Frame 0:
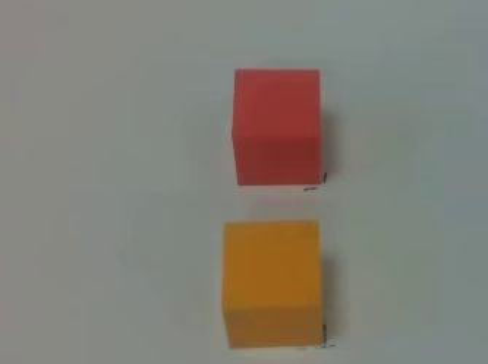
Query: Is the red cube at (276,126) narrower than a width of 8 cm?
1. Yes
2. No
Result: 1
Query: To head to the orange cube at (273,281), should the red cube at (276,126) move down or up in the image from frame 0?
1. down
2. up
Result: 1
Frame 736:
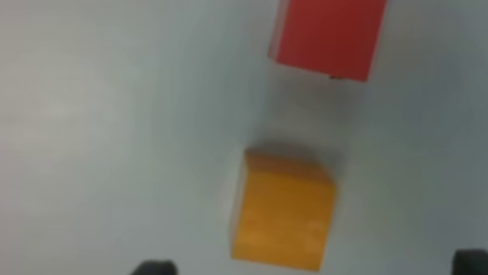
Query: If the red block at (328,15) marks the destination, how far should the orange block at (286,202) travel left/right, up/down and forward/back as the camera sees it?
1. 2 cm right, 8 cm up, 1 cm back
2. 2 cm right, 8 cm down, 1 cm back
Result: 1
